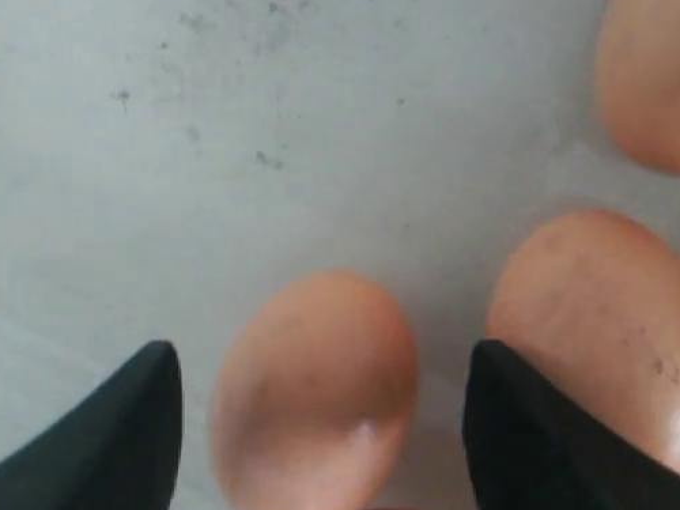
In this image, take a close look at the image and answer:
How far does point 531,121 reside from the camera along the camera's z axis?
0.15 metres

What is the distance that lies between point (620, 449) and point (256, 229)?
104mm

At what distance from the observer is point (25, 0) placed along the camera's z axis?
17.2 cm

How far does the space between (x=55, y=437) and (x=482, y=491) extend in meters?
0.07

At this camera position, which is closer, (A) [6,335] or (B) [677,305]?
(B) [677,305]

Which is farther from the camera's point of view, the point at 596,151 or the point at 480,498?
the point at 596,151

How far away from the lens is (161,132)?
16.9 centimetres

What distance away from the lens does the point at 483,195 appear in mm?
153

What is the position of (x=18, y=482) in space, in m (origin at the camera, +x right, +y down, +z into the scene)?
(-0.035, 0.025, 0.075)

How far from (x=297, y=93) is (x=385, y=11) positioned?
28 mm

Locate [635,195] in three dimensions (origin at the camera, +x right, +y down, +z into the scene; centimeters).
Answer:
(6.4, -1.3, 14.5)

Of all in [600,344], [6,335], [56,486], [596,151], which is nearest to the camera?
[56,486]

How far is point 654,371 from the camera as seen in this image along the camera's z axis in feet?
0.37

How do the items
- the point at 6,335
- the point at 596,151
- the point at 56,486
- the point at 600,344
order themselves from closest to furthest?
the point at 56,486
the point at 600,344
the point at 596,151
the point at 6,335

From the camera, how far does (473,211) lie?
0.506 feet

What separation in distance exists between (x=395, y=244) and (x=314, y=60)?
0.05 m

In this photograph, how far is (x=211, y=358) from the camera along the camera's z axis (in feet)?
0.58

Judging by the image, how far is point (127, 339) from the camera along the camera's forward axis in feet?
0.60

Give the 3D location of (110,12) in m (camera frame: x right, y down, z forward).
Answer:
(-0.058, -0.061, 0.167)

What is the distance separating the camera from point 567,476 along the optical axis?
80mm

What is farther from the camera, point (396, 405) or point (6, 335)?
point (6, 335)

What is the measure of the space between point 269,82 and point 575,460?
112 millimetres

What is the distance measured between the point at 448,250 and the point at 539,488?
7.5 centimetres
